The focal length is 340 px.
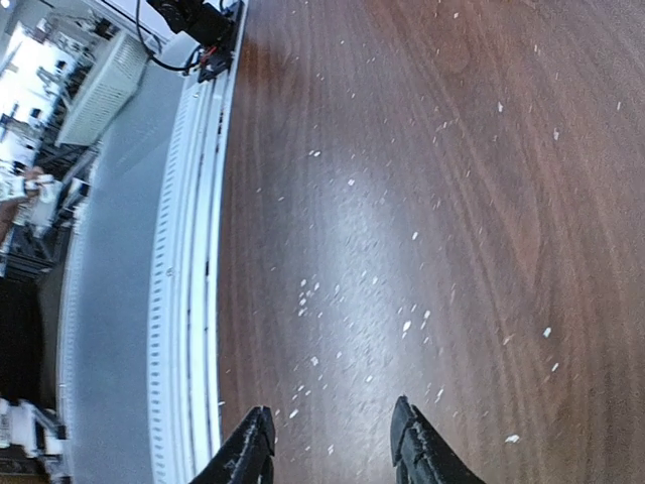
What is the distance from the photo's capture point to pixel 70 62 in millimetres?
2695

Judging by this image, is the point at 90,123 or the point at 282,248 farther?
the point at 90,123

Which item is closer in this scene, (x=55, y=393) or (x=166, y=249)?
(x=166, y=249)

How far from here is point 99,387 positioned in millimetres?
424

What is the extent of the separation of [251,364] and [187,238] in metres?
0.18

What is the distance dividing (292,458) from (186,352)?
0.16 metres

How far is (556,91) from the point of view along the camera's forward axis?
0.646ft

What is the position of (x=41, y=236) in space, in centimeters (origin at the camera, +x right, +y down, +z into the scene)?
(-90.0, -1.1, 81.5)

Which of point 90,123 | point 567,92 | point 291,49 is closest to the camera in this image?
point 567,92

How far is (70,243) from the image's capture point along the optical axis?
2.361ft

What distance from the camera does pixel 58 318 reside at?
639mm

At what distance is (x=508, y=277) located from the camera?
0.624 feet

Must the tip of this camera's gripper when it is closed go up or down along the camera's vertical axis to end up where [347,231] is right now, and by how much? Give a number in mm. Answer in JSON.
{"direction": "up", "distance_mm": 61}

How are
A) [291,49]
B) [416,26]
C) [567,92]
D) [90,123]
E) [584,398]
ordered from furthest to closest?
[90,123] > [291,49] > [416,26] > [567,92] > [584,398]

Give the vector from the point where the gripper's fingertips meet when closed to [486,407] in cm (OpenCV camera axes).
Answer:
(9.4, 4.6, 8.2)

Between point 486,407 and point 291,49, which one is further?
point 291,49

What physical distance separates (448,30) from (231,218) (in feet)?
0.94

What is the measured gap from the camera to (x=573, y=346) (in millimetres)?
156

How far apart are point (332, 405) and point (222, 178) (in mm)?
270

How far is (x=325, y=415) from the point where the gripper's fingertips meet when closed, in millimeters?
155

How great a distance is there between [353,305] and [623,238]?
0.19 metres

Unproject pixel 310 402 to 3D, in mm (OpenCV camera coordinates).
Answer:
(-13, 122, 238)

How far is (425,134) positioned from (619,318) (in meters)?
0.19

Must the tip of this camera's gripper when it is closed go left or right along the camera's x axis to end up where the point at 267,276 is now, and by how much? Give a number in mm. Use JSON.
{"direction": "left", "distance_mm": 54}

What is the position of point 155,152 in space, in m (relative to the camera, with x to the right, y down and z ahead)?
(-0.282, -0.143, 0.502)

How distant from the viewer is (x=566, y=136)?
187mm

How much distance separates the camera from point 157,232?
0.42 meters
